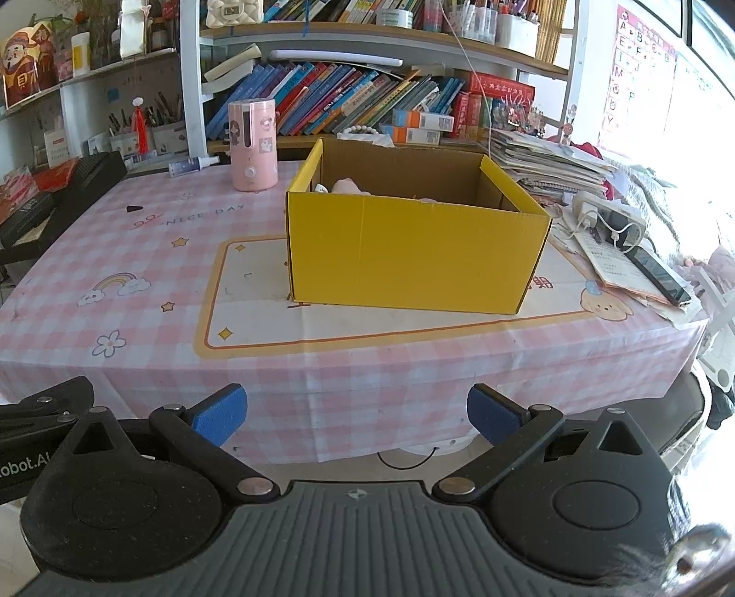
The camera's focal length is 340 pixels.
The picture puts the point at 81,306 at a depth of 0.31m.
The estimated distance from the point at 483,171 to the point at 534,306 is 0.20m.
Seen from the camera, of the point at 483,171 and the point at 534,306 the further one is the point at 483,171.
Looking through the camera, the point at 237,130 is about 0.49m away.
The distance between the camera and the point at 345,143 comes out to 0.43m.
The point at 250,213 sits 0.49m from the camera.
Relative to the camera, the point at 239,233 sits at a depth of 0.45m.
